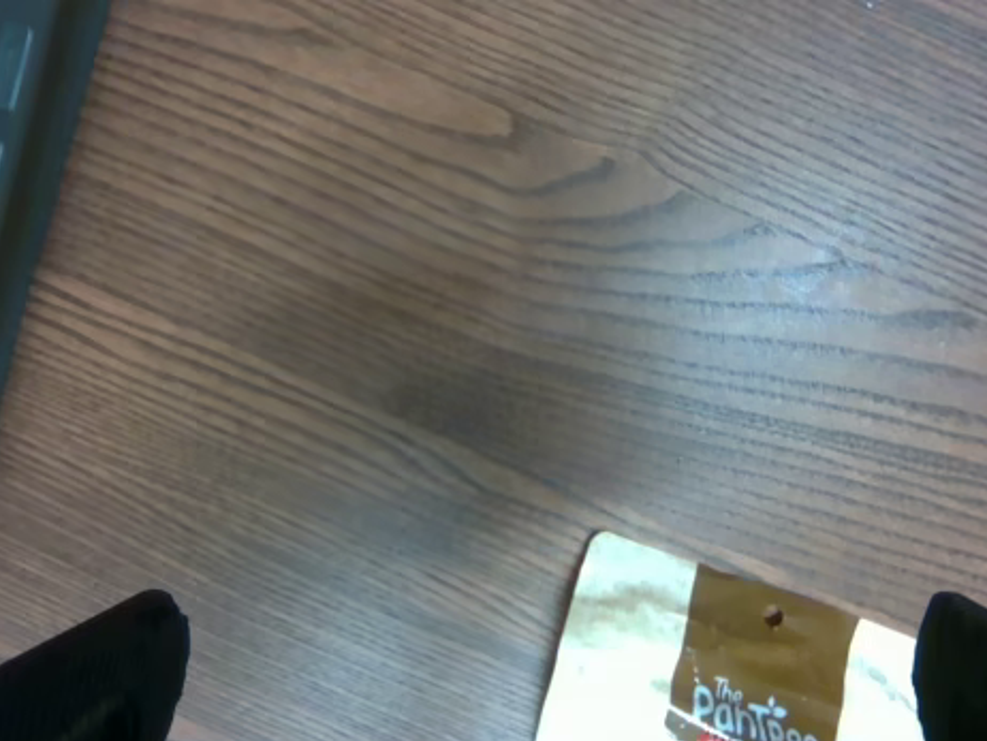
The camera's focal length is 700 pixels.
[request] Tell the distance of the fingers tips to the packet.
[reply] I estimate 21.7 cm.
